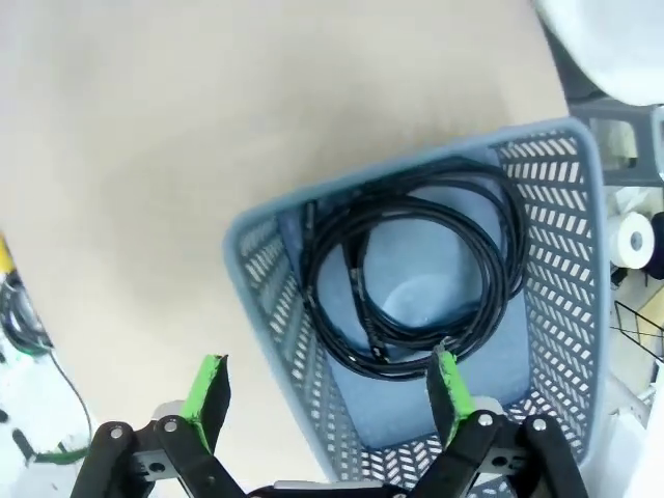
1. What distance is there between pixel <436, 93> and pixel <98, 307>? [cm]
37.7 centimetres.
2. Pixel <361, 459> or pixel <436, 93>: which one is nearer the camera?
Pixel <436, 93>.
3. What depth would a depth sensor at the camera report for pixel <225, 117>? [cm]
28.5 centimetres.
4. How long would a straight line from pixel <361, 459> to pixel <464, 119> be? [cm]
33.8 centimetres.
